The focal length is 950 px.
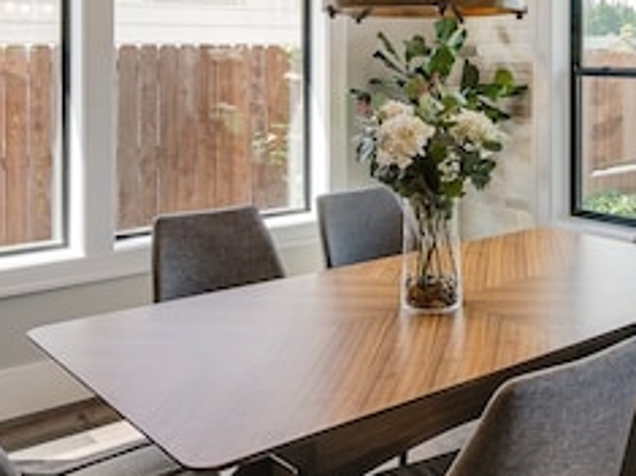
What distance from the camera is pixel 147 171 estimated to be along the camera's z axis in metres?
4.54

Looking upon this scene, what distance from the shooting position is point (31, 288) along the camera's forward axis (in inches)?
163

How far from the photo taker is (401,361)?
218 centimetres

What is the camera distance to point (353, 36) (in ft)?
16.1

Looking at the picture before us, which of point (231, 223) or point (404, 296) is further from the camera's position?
point (231, 223)

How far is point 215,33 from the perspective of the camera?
468 cm

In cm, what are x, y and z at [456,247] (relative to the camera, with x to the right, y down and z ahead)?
(39, 3, 263)

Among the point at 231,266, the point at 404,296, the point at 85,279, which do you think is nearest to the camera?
the point at 404,296

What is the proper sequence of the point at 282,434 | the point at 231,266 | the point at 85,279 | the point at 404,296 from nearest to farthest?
the point at 282,434 < the point at 404,296 < the point at 231,266 < the point at 85,279

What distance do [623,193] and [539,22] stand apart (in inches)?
37.3

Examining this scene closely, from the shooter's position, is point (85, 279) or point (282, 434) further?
point (85, 279)

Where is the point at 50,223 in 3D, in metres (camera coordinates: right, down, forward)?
(-1.12, -0.07, 4.34)

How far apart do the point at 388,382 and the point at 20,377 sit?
252 cm

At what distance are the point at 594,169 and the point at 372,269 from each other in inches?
75.7

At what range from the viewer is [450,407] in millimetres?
2108

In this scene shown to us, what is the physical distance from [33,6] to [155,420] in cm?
279

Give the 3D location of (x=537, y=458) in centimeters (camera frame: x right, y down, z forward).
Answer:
(36, 36, 156)

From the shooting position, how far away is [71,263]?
4.23 meters

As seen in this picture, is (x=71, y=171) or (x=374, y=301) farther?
(x=71, y=171)

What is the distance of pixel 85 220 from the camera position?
4243 mm

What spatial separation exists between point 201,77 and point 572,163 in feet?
6.11

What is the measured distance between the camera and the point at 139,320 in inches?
102

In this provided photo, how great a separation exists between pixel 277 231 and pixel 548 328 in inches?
101
